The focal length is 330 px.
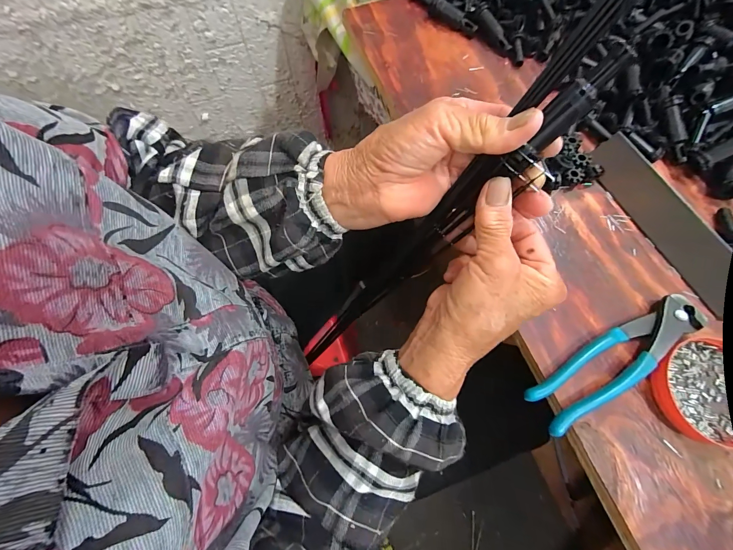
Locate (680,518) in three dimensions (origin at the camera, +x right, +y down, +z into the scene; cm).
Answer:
(22.9, 17.7, 23.8)

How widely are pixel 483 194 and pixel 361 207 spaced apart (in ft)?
0.269

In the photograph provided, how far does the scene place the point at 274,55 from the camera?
0.674 meters

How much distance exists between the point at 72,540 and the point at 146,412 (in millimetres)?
48

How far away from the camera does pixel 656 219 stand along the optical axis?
31.6 cm

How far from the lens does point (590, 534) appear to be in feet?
2.953

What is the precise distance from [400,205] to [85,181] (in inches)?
6.97

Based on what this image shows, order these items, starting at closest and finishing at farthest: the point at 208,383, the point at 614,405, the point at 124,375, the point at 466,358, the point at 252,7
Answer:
the point at 124,375
the point at 208,383
the point at 466,358
the point at 614,405
the point at 252,7

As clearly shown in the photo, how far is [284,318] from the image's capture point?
1.282ft

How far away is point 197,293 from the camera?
206mm

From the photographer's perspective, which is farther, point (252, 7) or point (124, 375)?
point (252, 7)

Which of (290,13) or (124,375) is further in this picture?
(290,13)

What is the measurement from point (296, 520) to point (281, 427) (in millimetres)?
115

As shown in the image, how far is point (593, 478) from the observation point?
0.251 m

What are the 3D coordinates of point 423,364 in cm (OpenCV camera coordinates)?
(3.8, 6.0, 22.0)

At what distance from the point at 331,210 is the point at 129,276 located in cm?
13.0

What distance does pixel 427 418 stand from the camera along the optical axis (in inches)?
8.25

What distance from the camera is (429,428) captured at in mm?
206

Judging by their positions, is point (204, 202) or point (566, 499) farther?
point (566, 499)

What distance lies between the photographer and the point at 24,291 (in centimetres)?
13.8

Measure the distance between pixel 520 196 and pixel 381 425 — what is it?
6.82 inches

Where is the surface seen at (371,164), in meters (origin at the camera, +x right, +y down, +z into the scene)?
(0.003, -0.072, 0.213)

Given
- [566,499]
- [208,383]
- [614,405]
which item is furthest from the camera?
[566,499]
